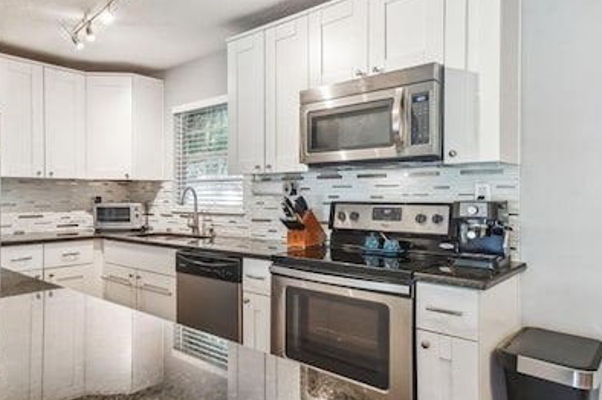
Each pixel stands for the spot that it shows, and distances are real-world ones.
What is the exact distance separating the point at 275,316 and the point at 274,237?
1049 millimetres

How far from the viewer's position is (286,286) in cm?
241

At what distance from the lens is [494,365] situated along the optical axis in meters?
2.02

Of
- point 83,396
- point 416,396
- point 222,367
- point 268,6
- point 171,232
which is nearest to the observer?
point 83,396

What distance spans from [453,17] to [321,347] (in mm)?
1715

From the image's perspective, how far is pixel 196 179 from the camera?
13.5ft

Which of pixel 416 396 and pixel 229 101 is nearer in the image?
pixel 416 396

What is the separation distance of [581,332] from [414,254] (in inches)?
31.8

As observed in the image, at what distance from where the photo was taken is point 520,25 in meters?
2.42

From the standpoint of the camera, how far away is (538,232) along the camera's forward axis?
94.1 inches

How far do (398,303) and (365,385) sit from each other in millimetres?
414

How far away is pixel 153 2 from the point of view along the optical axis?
2845 mm

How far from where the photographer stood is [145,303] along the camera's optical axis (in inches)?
133

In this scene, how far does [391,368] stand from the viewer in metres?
2.03

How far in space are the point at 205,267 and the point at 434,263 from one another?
4.59ft

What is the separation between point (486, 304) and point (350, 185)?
1248mm

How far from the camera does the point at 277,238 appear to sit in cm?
342

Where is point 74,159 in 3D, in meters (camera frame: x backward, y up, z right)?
(-3.88, 0.36, -2.03)

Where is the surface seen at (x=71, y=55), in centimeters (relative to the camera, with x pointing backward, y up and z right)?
(-390, 130, -207)

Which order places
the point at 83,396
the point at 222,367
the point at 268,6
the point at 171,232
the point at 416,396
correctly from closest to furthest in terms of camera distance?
the point at 83,396 < the point at 222,367 < the point at 416,396 < the point at 268,6 < the point at 171,232

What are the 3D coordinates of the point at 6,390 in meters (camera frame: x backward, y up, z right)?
(-0.63, -0.28, -0.43)

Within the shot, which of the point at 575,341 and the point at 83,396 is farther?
the point at 575,341

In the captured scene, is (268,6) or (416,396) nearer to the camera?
(416,396)
